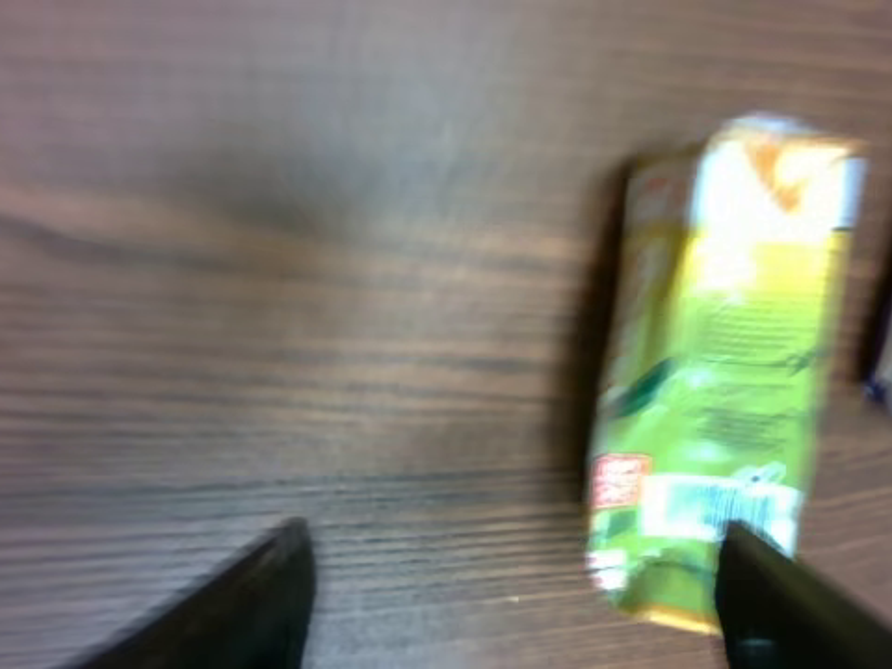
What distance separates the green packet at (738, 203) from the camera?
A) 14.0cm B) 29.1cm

A)

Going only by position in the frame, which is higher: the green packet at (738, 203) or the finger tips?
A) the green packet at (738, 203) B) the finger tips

A)

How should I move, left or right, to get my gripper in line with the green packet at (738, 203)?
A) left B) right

B)

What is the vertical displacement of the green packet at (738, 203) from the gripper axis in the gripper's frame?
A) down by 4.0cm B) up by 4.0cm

B)

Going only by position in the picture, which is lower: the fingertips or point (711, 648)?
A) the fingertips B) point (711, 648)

B)

